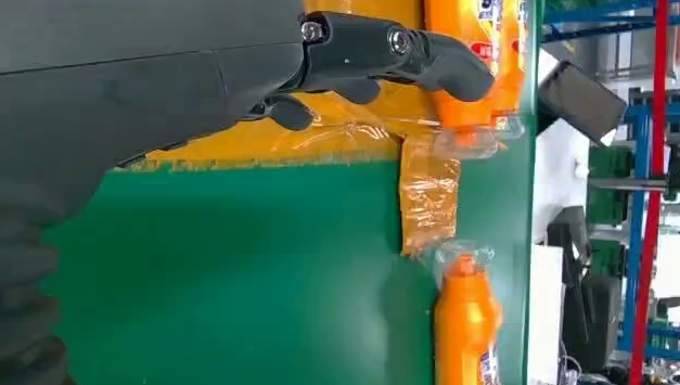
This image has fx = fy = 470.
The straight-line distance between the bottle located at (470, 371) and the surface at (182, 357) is 13.2 in.
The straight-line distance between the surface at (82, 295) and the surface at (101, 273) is 0.5 in.
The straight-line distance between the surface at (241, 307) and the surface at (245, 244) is 1.6 in.
